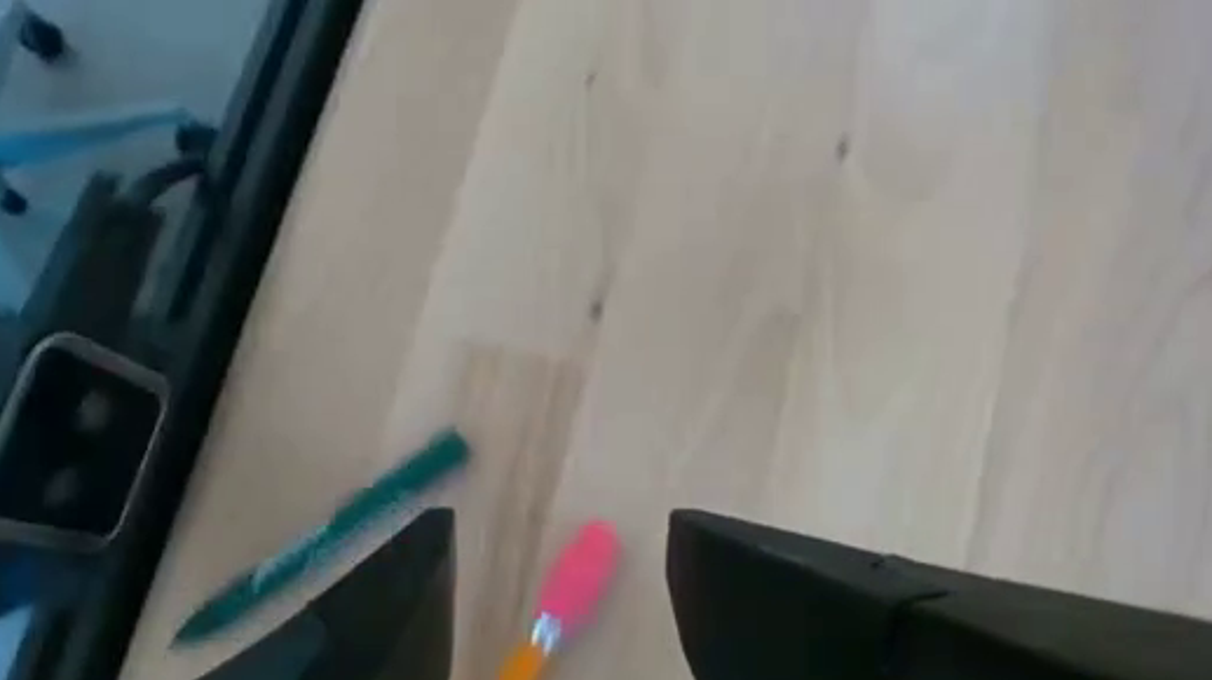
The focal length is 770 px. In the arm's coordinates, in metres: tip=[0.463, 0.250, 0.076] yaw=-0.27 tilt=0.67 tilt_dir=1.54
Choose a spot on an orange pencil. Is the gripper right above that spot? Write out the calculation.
Orange pencil: pixel (575, 587)
Spot straight below the gripper: (601, 586)
Gap right in the picture: about -0.006 m
Gap up in the picture: about 0.000 m
Picture right, in the arm's axes = (cos(yaw), sin(yaw)) = (cos(-0.27), sin(-0.27)) = (0.964, -0.267)
Picture up, in the arm's axes = (-sin(yaw), cos(yaw)) = (0.267, 0.964)
Move = gap right * picture right + gap up * picture up = -0.006 * (0.964, -0.267) + 0.000 * (0.267, 0.964) = (-0.006, 0.002) m
Target = tip + move = (0.463, 0.250) + (-0.006, 0.002) = (0.457, 0.252) m
Distance to move = sqrt((-0.006)^2 + 0.002^2) = 0.006 m
Lined up (within 0.02 m)? 0.006 < 0.02, so yes
